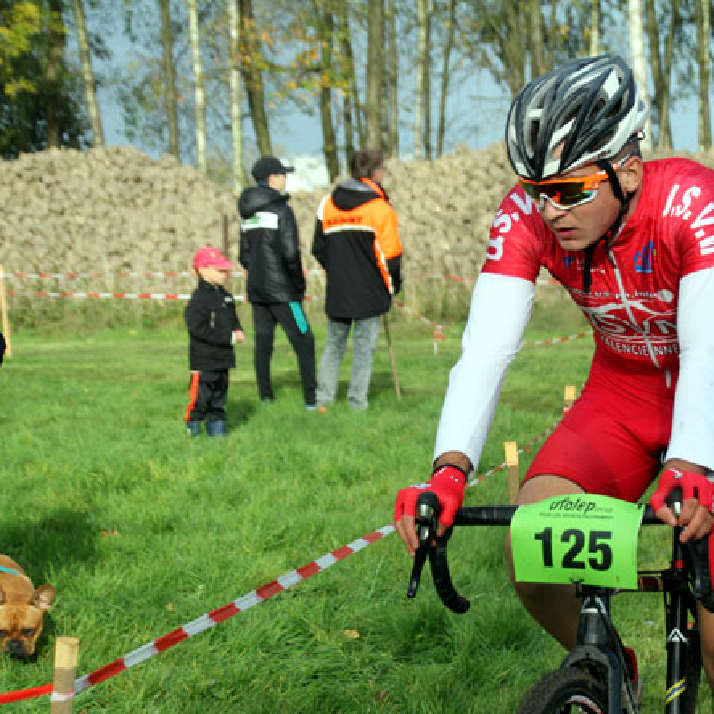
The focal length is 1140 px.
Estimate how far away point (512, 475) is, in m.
5.840
